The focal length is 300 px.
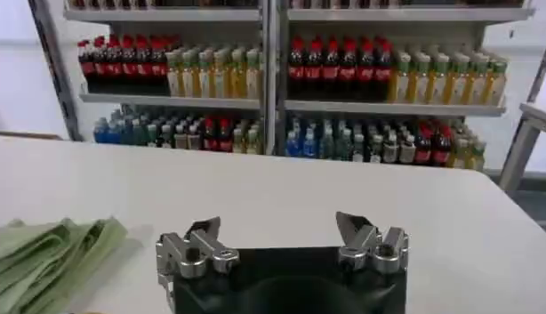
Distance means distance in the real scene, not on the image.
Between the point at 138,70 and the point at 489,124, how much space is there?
1906 mm

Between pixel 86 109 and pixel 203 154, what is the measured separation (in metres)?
2.01

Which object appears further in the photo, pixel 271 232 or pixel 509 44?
pixel 509 44

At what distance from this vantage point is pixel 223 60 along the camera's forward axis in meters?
1.29

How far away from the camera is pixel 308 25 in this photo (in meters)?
1.40

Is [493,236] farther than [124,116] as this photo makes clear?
No

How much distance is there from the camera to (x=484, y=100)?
1188mm

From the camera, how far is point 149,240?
38.0 cm

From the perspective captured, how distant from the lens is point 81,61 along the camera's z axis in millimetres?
1370

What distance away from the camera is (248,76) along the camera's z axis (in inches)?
50.51

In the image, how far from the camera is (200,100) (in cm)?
132.7

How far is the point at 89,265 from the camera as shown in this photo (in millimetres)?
335

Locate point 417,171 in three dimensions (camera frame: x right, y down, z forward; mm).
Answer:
(277, 27, 563)

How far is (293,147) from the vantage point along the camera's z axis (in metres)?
1.35

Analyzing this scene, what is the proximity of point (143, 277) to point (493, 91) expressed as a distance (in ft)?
4.53

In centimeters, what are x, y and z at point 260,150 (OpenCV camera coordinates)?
(-6.1, -2.9, 138.3)

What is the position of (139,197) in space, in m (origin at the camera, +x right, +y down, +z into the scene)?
(-0.215, 0.065, 0.470)

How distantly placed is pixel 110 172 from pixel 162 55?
36.21 inches

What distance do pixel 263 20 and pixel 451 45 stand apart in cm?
95.1

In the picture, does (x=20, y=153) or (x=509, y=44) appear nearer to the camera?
(x=20, y=153)

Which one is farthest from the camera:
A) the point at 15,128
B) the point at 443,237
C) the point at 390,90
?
the point at 15,128

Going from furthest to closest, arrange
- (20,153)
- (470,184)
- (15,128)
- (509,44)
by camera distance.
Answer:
(15,128) → (509,44) → (20,153) → (470,184)

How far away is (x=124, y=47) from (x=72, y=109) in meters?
1.16
